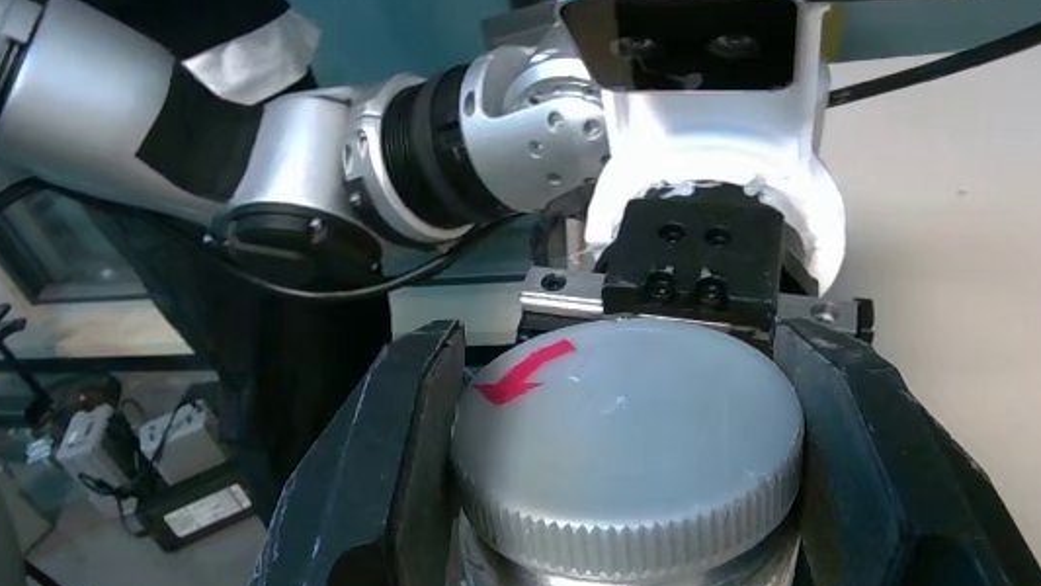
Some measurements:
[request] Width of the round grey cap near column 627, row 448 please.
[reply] The physical width of the round grey cap near column 627, row 448 comes out to 1.9 in.
